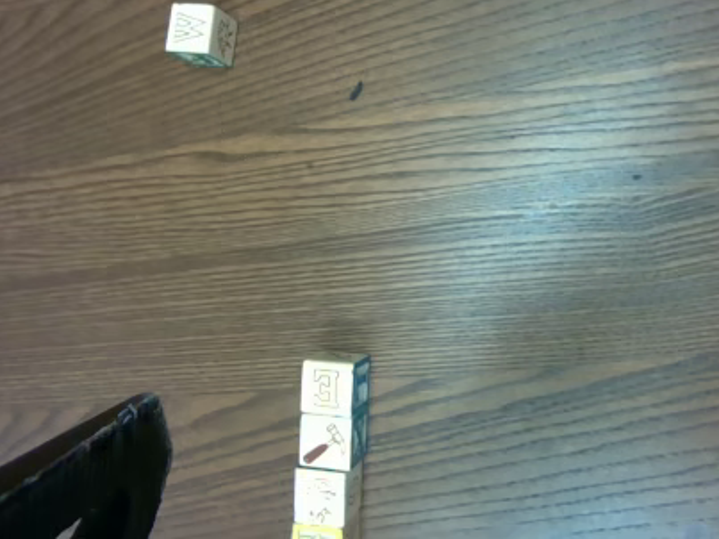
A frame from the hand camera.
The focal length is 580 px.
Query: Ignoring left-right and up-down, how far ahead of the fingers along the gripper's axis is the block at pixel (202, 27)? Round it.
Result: ~30 centimeters
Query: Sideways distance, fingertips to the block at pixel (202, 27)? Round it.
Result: 15 centimeters left
